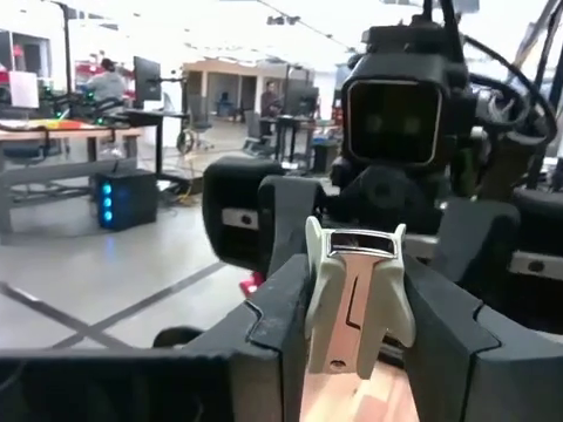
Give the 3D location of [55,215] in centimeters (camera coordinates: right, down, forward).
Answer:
(-214.6, 4.0, 380.9)

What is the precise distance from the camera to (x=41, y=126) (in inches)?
119.75

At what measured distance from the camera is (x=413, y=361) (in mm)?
88

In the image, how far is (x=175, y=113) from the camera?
4685 millimetres

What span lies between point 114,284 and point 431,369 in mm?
2868

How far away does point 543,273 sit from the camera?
159mm

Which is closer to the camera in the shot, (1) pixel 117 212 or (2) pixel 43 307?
(2) pixel 43 307

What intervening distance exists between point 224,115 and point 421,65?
5518 mm

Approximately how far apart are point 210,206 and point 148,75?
4.572 m

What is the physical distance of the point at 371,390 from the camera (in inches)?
22.58

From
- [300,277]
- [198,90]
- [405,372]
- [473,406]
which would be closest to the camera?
[473,406]

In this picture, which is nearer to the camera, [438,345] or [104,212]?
[438,345]

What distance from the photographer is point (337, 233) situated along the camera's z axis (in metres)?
0.092

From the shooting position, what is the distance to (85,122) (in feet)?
11.948

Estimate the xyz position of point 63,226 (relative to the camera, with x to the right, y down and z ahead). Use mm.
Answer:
(-1928, 142, 3546)

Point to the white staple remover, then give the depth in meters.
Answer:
(354, 293), 0.090 meters

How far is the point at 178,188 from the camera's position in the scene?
4570 millimetres

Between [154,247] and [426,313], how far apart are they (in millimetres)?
3412
